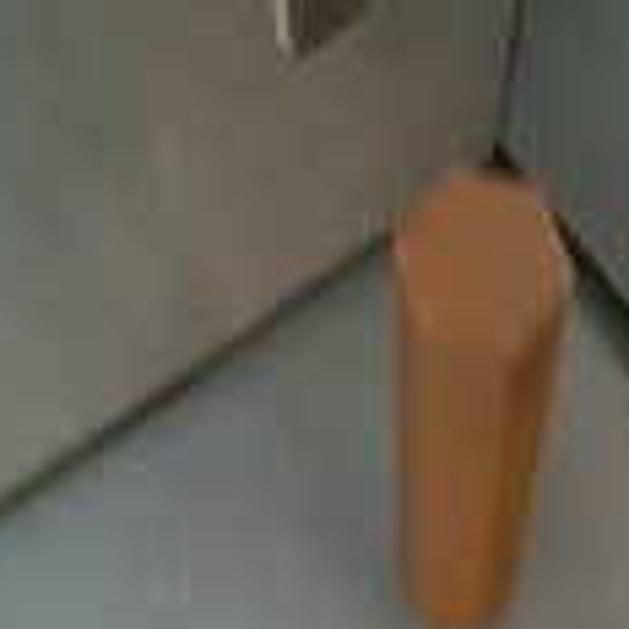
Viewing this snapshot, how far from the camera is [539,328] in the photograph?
14.4 centimetres

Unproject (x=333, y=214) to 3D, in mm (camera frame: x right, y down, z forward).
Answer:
(7, -24, 272)

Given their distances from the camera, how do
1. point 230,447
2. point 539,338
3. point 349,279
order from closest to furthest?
point 539,338
point 230,447
point 349,279

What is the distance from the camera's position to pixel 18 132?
23.9cm

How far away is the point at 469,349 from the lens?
14.5 centimetres

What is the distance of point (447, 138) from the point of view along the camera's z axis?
11.23 inches

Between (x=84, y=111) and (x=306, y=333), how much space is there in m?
0.081

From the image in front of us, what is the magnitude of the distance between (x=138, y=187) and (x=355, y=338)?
0.073 meters

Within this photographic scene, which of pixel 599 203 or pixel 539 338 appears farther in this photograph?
pixel 599 203

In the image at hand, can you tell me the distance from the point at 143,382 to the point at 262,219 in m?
0.050

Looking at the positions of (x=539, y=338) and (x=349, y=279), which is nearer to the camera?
(x=539, y=338)

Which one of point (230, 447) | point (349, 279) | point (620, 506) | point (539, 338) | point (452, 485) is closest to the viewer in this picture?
point (539, 338)

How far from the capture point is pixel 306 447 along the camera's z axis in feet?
0.831

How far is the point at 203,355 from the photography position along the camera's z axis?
261 millimetres

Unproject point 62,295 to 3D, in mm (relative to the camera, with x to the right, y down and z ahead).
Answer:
(-69, -4, 246)

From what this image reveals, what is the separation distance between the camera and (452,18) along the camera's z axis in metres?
0.279

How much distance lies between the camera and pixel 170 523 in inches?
9.68

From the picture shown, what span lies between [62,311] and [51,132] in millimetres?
37

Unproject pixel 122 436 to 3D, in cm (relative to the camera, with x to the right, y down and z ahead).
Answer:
(-5.6, 2.7, 26.0)

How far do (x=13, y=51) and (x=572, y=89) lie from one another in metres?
0.166

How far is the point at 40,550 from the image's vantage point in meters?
0.246

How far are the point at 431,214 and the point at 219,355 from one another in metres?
0.127

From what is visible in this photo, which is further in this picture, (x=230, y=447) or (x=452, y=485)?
(x=230, y=447)
